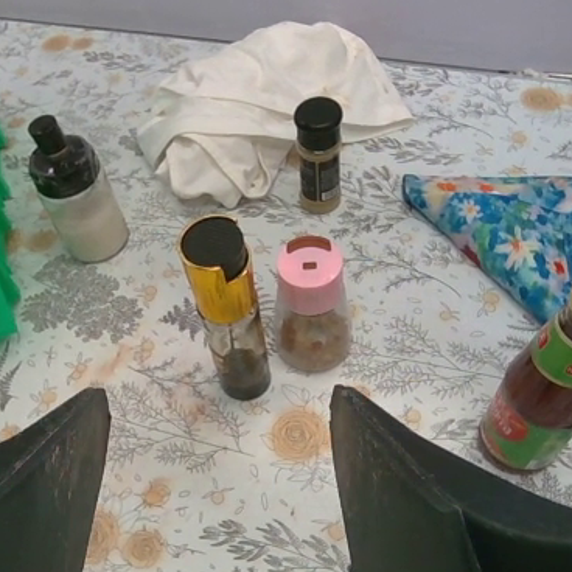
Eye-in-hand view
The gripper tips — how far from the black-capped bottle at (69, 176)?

about 399 mm

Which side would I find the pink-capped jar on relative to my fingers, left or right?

right

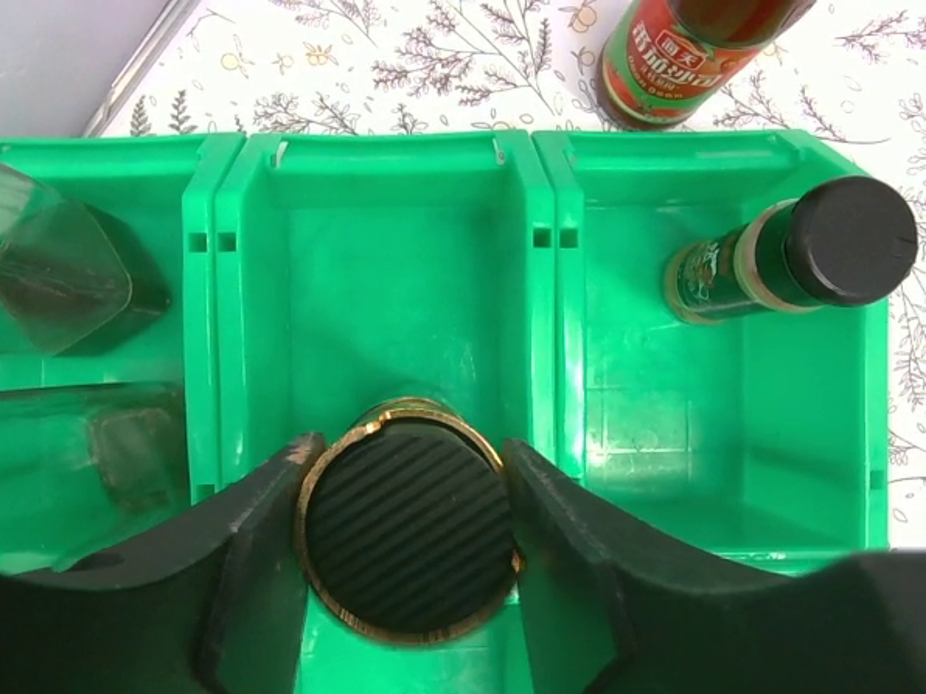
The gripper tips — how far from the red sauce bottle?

about 185 mm

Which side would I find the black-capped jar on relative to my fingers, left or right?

right

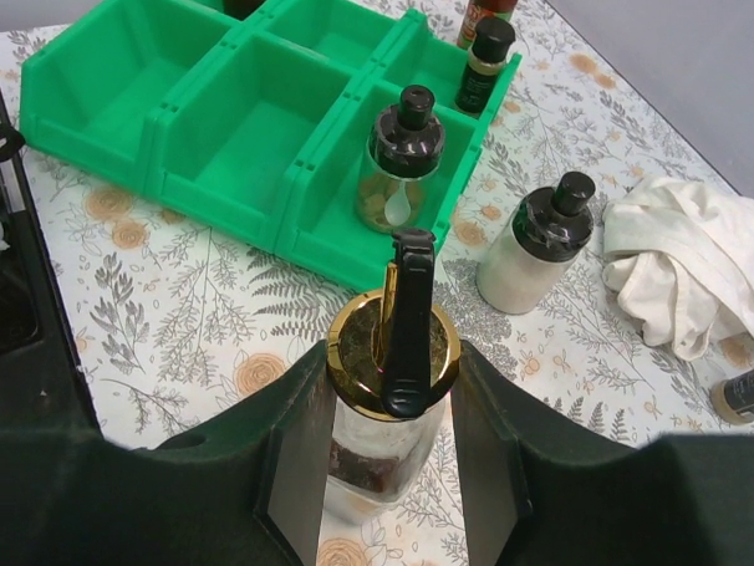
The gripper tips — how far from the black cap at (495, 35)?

about 431 mm

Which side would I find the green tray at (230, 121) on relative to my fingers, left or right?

left

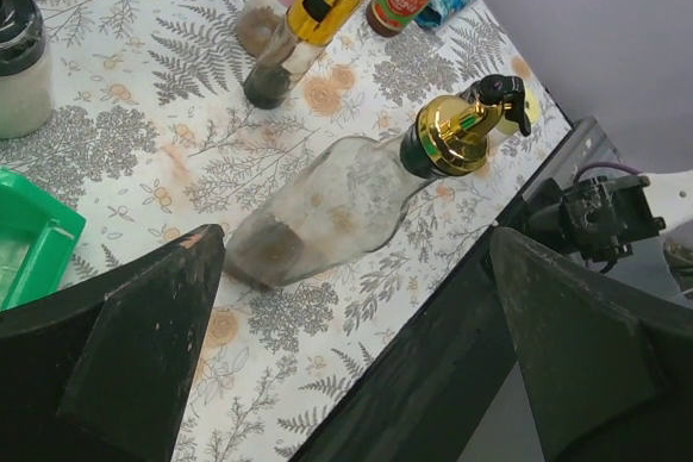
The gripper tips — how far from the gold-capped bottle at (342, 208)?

about 97 mm

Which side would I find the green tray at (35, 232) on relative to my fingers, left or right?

left

